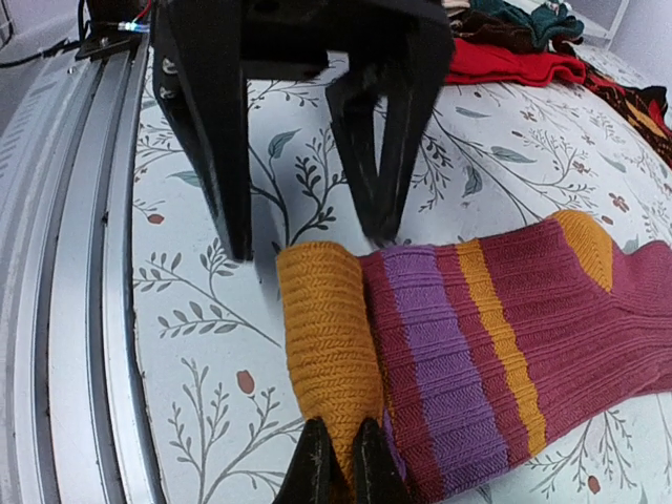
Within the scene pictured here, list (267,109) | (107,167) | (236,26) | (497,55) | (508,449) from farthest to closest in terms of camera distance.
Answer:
(497,55)
(267,109)
(107,167)
(508,449)
(236,26)

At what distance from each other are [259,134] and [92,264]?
0.110 m

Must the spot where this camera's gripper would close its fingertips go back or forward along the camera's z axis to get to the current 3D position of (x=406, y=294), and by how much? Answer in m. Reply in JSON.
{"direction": "forward", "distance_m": 0.027}

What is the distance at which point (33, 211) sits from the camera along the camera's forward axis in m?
0.146

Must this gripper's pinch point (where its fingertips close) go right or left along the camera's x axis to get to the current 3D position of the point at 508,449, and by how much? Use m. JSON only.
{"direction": "right", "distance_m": 0.052}

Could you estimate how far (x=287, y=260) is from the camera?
0.337 ft

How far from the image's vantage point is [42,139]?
182 millimetres

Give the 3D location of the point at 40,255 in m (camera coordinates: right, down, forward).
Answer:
(-0.144, 0.003, 0.132)

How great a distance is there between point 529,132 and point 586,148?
2.05 inches

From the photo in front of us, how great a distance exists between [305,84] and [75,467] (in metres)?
0.245

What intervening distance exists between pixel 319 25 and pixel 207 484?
143 millimetres

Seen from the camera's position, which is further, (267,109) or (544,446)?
(267,109)

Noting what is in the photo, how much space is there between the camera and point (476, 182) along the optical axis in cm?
17.7

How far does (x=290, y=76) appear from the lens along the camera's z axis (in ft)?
0.427

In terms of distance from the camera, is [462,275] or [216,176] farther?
[462,275]

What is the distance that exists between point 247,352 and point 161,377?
1.29 inches

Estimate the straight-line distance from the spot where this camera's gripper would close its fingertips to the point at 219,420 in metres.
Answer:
0.041

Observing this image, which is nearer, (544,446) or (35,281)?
(544,446)

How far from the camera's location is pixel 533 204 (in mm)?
172

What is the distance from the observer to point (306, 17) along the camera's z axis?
0.086 meters

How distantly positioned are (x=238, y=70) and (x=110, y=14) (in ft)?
1.198

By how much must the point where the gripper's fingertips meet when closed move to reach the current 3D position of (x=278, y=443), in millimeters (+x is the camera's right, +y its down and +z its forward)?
(-20, 9, 7)

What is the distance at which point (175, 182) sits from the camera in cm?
16.4

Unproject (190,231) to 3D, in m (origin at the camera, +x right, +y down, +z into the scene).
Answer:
(-0.064, -0.008, 0.147)

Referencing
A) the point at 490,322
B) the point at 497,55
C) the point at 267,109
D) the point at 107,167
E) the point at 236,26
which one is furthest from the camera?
the point at 497,55

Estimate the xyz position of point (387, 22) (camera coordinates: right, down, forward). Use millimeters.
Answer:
(15, -70, 94)

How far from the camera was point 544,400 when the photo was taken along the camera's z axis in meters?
0.102
